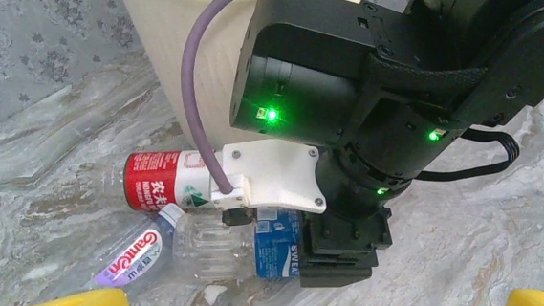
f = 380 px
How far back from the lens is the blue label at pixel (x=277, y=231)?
33.5 centimeters
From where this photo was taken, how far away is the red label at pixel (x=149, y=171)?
37.9 centimeters
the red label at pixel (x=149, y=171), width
5.0 centimeters
